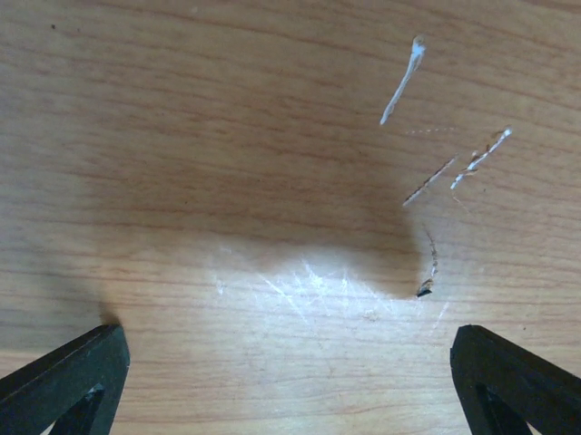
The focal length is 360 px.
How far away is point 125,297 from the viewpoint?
0.300 ft

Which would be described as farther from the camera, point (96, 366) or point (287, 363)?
point (287, 363)

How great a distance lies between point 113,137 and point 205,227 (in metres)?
0.028

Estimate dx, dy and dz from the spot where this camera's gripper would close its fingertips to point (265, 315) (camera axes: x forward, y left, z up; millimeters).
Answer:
(5, 7, 7)

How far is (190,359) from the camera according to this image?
10.3 centimetres

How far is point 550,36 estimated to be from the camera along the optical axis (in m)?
0.080

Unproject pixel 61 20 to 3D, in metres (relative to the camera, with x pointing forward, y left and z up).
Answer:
(0.066, 0.042, 0.037)

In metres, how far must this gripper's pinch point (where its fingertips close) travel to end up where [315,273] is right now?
0.021

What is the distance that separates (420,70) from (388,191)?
1.14 inches

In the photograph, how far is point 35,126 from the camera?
0.237ft

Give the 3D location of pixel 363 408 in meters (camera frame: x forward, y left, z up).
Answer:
(0.123, -0.027, -0.066)

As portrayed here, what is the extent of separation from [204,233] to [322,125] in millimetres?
38

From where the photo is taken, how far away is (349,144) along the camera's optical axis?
8.4 centimetres

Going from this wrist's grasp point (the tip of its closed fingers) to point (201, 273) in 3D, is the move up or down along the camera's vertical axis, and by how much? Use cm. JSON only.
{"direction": "up", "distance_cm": 2.0}

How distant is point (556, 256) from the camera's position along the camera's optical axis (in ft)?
0.353

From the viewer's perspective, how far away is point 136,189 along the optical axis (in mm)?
81

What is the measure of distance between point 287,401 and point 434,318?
0.054 m

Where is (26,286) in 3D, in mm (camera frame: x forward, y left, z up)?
(86, 64, -17)

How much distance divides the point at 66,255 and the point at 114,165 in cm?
2.6

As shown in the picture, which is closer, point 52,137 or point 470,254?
point 52,137

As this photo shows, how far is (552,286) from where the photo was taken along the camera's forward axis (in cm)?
11.3

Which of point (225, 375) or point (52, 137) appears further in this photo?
point (225, 375)

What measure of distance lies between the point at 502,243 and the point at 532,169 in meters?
0.022

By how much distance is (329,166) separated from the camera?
0.085m

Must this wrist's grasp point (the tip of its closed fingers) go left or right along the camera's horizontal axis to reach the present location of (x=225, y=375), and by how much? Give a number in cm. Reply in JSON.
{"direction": "left", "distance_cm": 1.9}
